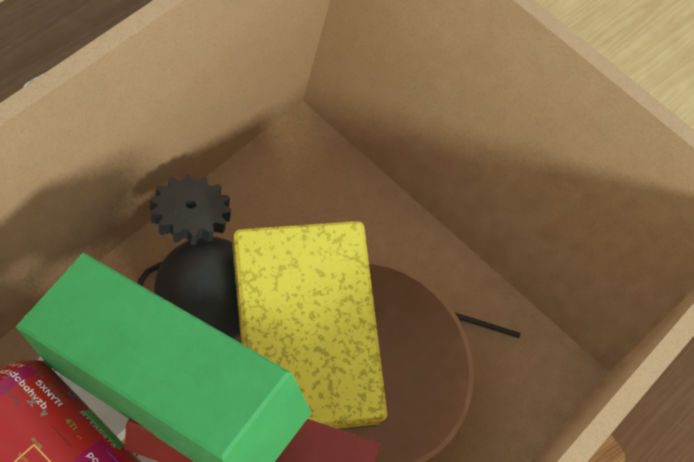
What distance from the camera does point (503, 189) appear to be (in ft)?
2.44

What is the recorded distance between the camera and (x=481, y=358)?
0.77 metres

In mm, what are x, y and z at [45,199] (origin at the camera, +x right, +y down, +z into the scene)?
(-159, -17, 633)

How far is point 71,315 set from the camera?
54.0 centimetres

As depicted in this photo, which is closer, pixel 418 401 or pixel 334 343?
pixel 334 343

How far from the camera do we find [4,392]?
529 mm

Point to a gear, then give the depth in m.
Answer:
[190, 209], 0.692 m

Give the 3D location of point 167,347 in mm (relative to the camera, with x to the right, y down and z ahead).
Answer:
(-78, 51, 519)

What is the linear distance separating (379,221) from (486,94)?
0.14 m

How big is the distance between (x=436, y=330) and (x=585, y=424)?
19.9 cm

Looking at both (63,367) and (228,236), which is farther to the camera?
(228,236)

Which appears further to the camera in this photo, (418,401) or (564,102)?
(418,401)

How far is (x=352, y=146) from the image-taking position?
834 mm

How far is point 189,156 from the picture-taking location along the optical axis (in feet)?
2.46

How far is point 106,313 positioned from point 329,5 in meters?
0.30

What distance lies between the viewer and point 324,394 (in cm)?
64.0

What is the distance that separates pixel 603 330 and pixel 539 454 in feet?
0.31

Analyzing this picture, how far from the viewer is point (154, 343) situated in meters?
0.52
